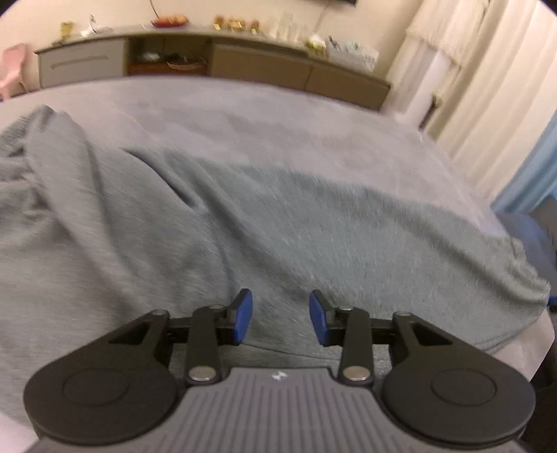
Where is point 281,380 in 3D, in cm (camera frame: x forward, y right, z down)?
(6.1, 0.0, 3.8)

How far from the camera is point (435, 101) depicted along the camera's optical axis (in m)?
1.444

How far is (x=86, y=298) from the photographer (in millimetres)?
146

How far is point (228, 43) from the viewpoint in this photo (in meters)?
1.088

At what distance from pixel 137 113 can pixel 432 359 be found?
1.412 ft

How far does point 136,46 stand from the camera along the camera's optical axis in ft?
3.246

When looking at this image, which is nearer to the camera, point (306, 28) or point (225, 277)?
point (225, 277)

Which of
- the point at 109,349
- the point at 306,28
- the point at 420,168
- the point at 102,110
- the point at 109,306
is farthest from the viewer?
the point at 306,28

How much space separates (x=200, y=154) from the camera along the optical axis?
28.8cm

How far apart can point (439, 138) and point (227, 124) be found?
1864 mm

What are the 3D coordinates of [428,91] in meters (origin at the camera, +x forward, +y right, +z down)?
(1.386, 1.030, -1.015)

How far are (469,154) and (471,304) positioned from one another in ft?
5.530

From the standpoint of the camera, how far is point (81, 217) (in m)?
0.145

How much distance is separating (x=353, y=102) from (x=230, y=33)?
0.895 meters

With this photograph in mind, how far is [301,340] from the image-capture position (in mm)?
156

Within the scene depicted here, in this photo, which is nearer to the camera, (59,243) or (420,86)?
(59,243)

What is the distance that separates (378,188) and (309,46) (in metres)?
1.496

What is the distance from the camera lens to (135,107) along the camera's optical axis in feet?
1.077

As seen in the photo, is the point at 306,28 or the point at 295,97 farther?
the point at 306,28

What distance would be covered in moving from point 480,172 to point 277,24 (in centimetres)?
161.9

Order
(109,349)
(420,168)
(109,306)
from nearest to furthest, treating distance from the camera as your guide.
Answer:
(109,349) < (109,306) < (420,168)

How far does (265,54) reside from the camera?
3.766 ft

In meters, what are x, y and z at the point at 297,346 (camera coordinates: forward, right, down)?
(0.152, 0.011, 0.069)
